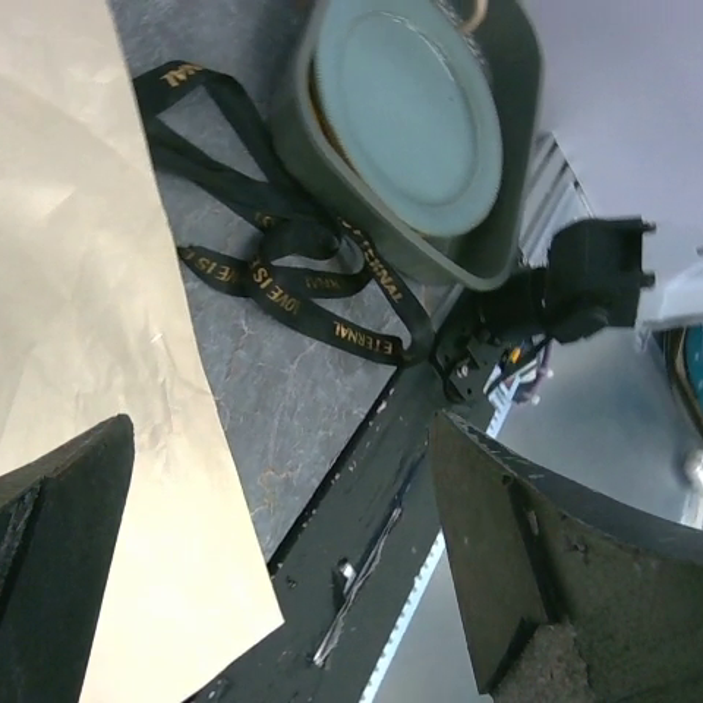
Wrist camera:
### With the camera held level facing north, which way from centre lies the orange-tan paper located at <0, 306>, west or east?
West.

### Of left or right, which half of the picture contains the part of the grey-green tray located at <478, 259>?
Right.

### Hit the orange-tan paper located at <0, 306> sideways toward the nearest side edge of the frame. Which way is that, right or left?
Left.

